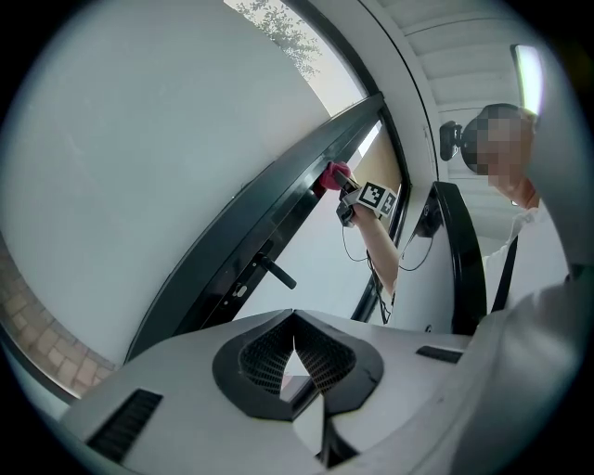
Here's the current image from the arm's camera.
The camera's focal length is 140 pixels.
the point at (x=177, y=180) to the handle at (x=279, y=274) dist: 30 cm
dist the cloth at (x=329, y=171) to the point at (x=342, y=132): 20 cm
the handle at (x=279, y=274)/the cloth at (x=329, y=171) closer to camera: the handle
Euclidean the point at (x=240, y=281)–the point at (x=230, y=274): 4 cm
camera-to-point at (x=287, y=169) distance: 32 cm
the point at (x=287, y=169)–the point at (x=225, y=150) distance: 16 cm
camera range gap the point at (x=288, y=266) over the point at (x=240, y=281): 15 cm
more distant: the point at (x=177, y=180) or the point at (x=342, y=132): the point at (x=342, y=132)
